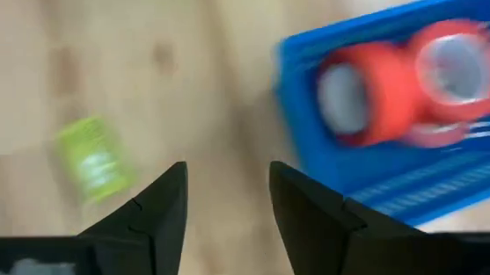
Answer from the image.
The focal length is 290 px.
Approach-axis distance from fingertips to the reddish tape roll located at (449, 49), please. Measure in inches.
Something like 2.9 in.
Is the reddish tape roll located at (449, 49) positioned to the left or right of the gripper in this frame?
It's right for the reddish tape roll located at (449, 49).
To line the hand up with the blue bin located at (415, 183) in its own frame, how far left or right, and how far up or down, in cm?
To center the blue bin located at (415, 183) on the tool axis, the gripper moves 12.8 cm to the right and 4.4 cm down.
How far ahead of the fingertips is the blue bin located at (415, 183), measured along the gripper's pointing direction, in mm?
Approx. 69 mm.
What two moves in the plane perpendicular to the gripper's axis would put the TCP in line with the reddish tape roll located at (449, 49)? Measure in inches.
The alignment correction needed for the reddish tape roll located at (449, 49) in the end effector's frame is 5.1 in to the right and 1.6 in up.
